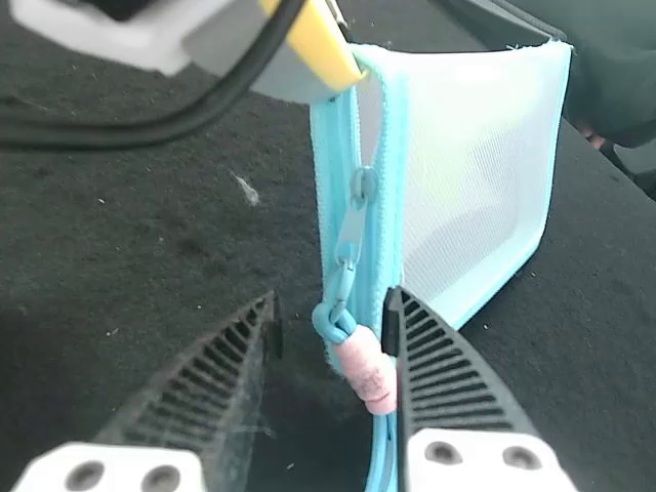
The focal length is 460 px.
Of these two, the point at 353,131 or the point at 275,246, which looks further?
the point at 275,246

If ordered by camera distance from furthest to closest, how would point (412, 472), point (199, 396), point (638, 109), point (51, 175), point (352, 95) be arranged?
point (638, 109) → point (51, 175) → point (352, 95) → point (199, 396) → point (412, 472)

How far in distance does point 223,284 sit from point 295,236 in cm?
4.8

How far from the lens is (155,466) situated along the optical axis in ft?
0.249

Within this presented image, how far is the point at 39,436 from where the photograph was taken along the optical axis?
0.162m

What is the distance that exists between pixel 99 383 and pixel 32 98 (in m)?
0.164

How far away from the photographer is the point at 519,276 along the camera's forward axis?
0.279 m

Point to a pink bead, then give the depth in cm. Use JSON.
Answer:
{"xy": [369, 374], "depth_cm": 14.7}

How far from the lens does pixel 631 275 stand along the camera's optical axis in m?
0.314

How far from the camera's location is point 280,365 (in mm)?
202

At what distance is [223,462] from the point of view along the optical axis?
0.087 meters

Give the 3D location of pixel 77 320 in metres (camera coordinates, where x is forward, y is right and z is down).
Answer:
(0.188, -0.105, 0.030)

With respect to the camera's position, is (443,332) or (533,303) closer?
(443,332)

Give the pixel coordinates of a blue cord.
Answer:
(381, 451)

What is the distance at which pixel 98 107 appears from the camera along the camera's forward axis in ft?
0.837

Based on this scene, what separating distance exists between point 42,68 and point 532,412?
0.319 metres

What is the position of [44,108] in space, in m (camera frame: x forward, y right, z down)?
(0.244, -0.154, -0.073)

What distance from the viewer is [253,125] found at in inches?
11.19
